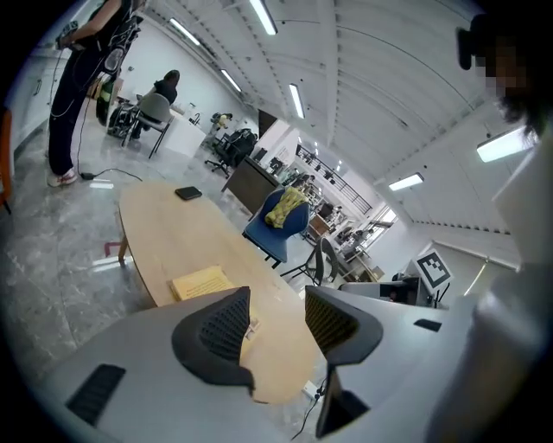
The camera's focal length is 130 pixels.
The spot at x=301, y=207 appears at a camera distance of 109.3 cm.
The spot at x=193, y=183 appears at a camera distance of 160.6 cm.
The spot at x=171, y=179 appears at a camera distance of 132.1 cm.
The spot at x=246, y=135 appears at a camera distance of 307.6 cm.
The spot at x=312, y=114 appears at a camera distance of 279.0 cm.
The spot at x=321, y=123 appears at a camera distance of 286.3 cm.
